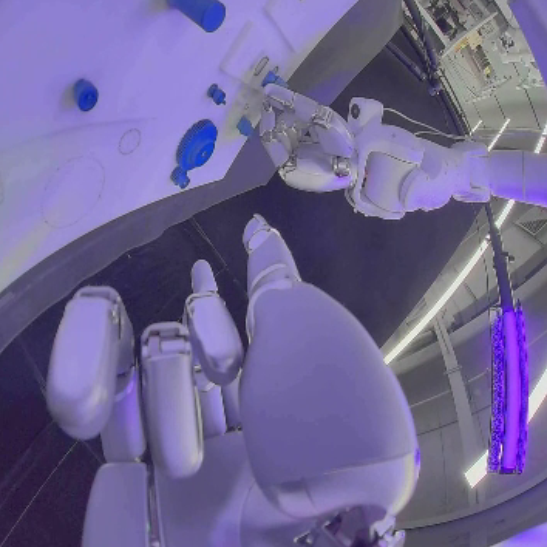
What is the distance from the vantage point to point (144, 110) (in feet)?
0.444

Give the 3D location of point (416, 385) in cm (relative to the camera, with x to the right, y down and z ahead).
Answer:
(180.2, 105.3, 208.6)

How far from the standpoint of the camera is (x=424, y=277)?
1135 millimetres

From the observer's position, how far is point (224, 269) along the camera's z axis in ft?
3.010

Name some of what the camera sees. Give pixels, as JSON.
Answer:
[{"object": "board", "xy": [99, 28]}]

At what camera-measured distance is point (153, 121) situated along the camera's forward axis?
0.532 feet

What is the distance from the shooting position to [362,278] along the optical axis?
45.02 inches

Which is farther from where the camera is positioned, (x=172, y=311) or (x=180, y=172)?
(x=172, y=311)

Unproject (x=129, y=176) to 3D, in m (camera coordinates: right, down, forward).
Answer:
(-0.152, -0.088, 0.183)

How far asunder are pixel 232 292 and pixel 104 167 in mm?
794

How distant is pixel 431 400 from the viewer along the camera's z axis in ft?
6.457

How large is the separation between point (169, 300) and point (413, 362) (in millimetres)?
2713

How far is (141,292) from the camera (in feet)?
2.154

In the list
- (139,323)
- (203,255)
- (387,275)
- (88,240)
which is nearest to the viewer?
(88,240)

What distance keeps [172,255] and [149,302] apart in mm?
174

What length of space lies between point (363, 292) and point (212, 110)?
1.136 meters

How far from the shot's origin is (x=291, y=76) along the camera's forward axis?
29.9 cm

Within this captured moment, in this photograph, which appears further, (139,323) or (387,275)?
(387,275)
